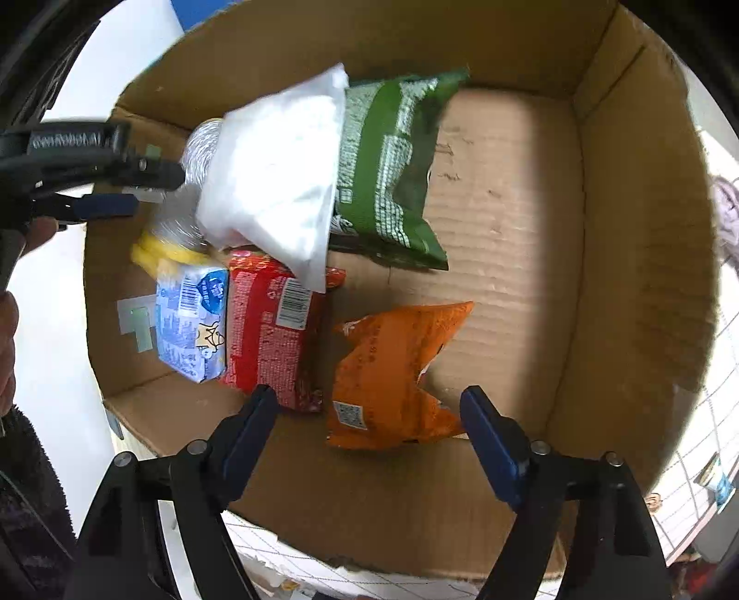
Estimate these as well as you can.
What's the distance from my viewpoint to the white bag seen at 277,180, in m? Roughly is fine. Depth: 0.11 m.
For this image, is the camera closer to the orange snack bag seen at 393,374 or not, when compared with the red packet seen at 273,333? yes
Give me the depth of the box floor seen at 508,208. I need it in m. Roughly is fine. Maybe 0.14 m.
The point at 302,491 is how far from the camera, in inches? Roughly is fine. Its depth is about 5 in.
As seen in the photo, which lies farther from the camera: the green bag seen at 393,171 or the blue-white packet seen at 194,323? The blue-white packet is further.
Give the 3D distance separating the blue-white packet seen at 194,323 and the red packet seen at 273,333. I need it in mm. 80 mm or so.
